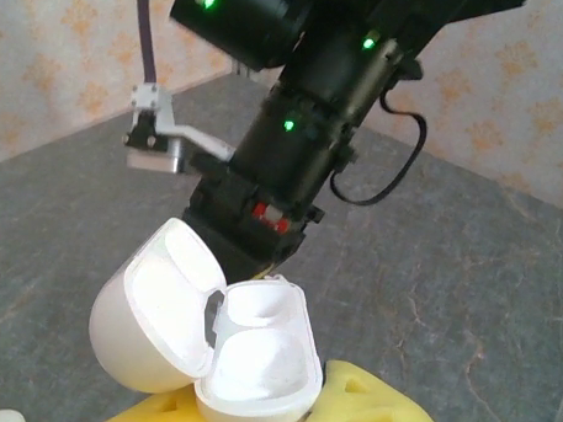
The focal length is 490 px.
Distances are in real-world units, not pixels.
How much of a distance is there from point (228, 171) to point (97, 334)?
0.184 meters

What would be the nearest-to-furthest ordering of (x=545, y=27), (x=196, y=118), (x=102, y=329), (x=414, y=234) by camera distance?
(x=102, y=329) < (x=414, y=234) < (x=545, y=27) < (x=196, y=118)

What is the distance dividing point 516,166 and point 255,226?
642 mm

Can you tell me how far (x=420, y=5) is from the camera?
0.225 m

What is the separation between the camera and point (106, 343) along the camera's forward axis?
0.071m

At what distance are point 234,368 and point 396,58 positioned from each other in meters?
0.223

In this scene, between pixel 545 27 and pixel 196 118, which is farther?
pixel 196 118

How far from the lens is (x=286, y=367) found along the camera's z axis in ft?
0.268

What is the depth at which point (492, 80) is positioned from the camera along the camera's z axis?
2.421 ft

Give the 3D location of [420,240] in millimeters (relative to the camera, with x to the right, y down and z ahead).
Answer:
(172, 37, 612)

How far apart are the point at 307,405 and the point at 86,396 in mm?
385

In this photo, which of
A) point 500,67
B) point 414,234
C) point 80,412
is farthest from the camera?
point 500,67

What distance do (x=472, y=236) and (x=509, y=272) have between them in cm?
6.6

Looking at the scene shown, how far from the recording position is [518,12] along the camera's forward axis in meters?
0.680

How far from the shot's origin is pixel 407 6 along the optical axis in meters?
0.226

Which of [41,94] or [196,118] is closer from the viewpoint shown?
[41,94]

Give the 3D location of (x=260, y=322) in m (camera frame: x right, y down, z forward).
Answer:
(-0.004, 0.023, 0.098)

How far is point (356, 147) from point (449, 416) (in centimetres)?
45.3

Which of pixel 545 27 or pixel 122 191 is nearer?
pixel 122 191

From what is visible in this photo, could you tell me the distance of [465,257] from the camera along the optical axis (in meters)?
0.596

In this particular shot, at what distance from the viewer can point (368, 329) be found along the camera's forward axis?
19.35 inches

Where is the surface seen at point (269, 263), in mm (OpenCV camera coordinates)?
(-7, 30, 273)

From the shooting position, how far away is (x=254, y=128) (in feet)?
0.913
